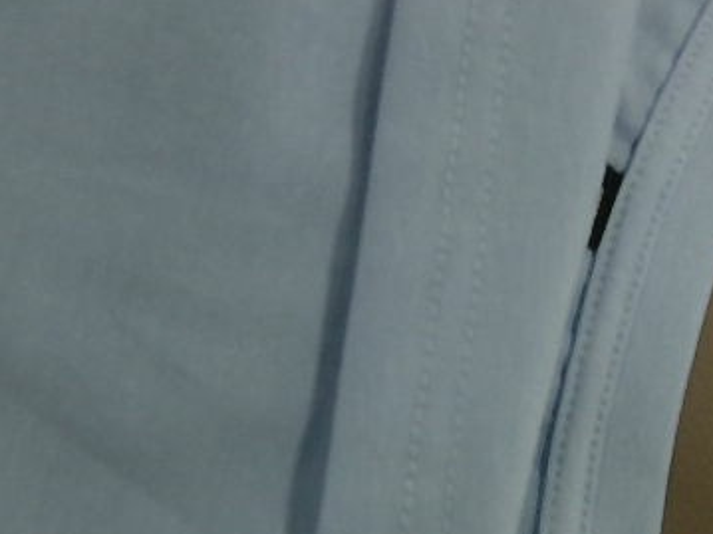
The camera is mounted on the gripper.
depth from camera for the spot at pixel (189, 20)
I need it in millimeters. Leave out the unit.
149

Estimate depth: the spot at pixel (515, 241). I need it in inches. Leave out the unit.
6.2

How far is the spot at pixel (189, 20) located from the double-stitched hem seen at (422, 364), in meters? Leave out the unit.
0.065

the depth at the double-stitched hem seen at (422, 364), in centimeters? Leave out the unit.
15.1

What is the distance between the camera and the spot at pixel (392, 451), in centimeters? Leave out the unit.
14.9

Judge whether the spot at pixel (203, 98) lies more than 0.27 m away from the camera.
no

